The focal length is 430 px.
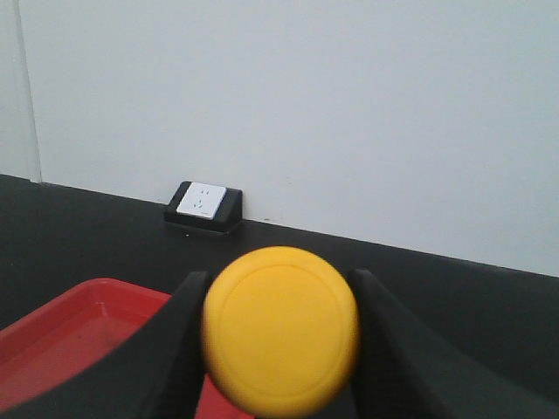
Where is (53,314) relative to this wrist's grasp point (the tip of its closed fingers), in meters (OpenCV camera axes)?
(-0.294, 0.126, 0.456)

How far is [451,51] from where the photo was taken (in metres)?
0.74

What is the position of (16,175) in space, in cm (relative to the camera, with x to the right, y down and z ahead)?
(-70.3, -5.9, 117.7)

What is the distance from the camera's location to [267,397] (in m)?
0.09

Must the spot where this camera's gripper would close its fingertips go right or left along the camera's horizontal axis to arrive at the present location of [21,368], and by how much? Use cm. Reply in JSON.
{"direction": "left", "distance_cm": 29.7}

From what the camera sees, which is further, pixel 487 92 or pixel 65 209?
pixel 65 209

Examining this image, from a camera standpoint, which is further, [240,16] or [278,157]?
[278,157]

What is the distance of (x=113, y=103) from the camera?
3.268 feet

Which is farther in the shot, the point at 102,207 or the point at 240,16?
the point at 102,207

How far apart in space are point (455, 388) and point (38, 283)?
752mm

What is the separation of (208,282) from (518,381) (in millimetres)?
568

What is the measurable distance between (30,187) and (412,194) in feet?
3.05

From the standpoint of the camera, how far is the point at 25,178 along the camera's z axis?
3.833 ft

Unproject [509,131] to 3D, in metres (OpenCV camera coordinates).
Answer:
(0.400, -0.113, 0.750)

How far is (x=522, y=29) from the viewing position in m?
0.70

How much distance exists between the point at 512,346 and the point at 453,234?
10.73 inches

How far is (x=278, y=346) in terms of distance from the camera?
9.7 centimetres

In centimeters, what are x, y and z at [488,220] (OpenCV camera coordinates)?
(39.2, 4.4, 80.8)

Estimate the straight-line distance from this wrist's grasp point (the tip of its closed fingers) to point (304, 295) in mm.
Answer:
19

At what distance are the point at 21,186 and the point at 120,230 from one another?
1.335ft

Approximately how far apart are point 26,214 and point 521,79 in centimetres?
100.1

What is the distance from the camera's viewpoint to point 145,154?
3.333 ft

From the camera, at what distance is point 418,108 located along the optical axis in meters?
0.79

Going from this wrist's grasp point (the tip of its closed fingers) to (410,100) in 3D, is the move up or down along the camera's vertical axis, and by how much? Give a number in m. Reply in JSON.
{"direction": "up", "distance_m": 0.204}

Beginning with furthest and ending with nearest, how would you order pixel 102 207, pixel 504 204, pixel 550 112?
pixel 102 207 → pixel 504 204 → pixel 550 112

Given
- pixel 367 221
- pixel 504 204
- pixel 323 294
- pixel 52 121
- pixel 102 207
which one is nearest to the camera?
pixel 323 294

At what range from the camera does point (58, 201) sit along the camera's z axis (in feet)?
3.37
